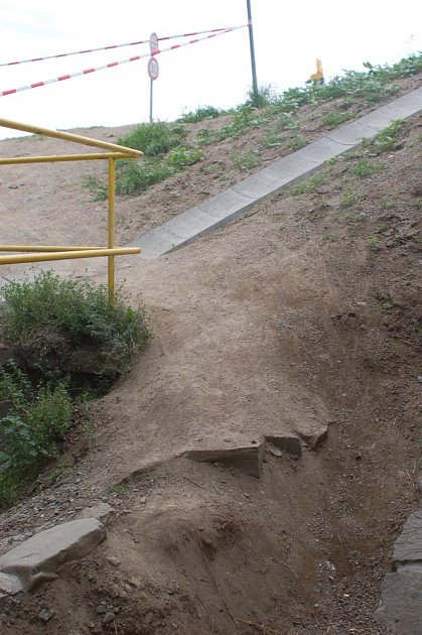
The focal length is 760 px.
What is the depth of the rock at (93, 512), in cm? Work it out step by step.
Edges: (77, 517), (113, 509)
Actual span ≈ 18.5 cm
Span in the image = √((113 - 77)² + (517 - 509)²) = 37 px
Distance = focal length × actual span / span in the image = 760 × 18.5 / 37 = 380.0 cm
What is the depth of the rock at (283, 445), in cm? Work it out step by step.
Edges: (264, 437), (302, 451)
Actual span ≈ 23.7 cm
Span in the image = √((302 - 264)² + (451 - 437)²) = 40 px
Distance = focal length × actual span / span in the image = 760 × 23.7 / 40 = 450.3 cm
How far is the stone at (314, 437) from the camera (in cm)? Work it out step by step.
Edges: (296, 432), (328, 432)
Actual span ≈ 19.1 cm
Span in the image = 328 - 296 = 32 px
Distance = focal length × actual span / span in the image = 760 × 19.1 / 32 = 453.6 cm
